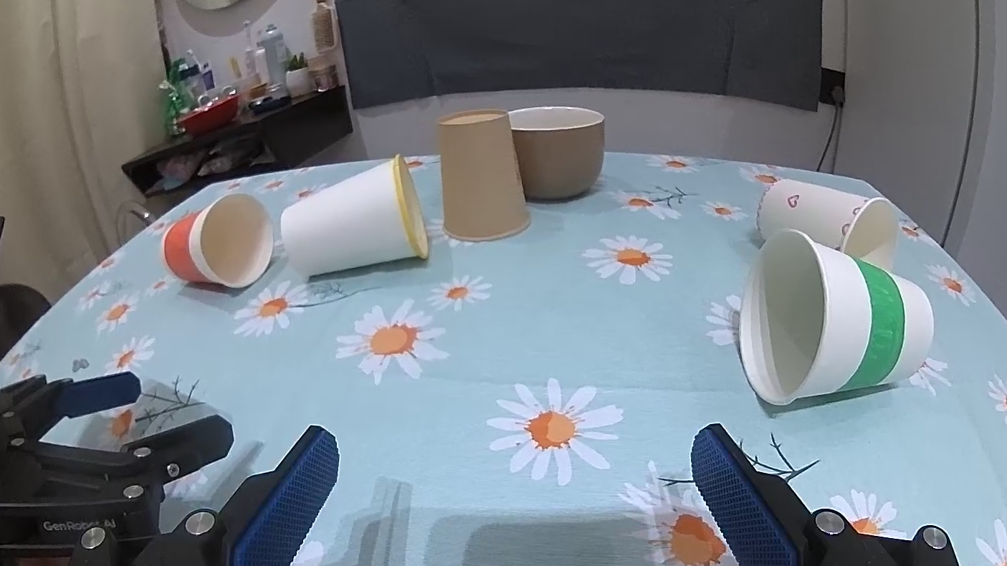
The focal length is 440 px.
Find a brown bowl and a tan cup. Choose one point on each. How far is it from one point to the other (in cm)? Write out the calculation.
Brown bowl: pixel (560, 145), depth ≈ 32.6 cm
Tan cup: pixel (484, 205), depth ≈ 30.9 cm
Offset across the image ≈ 7.9 cm
Depth offset = 32.6 - 30.9 = 1.7 cm
Distance = √(offset across the image² + depth offset²) = √(7.9² + 1.7²) = 8.1 cm
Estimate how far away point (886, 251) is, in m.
0.201
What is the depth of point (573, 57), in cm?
84.8
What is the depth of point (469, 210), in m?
0.311
